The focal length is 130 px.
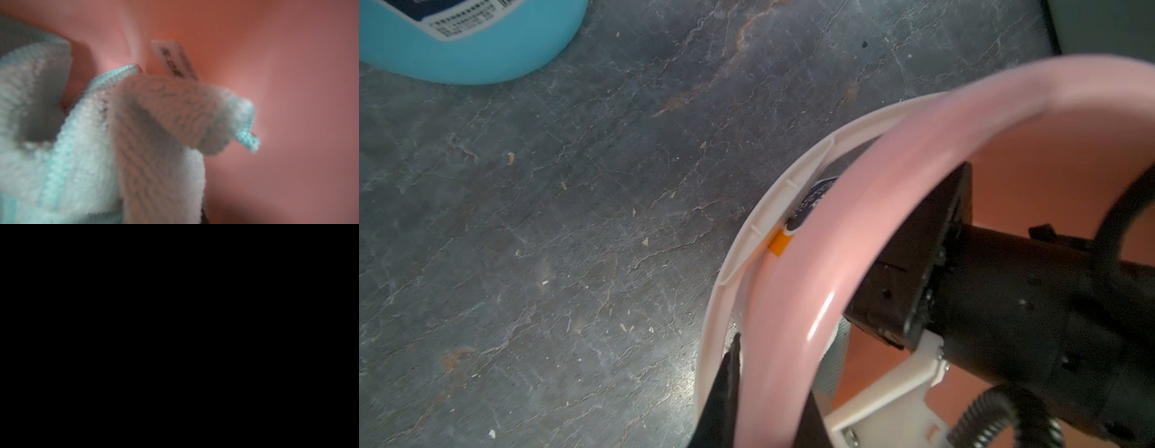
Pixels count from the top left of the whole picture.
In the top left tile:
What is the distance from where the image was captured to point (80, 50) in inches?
2.50

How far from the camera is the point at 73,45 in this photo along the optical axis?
0.06 meters
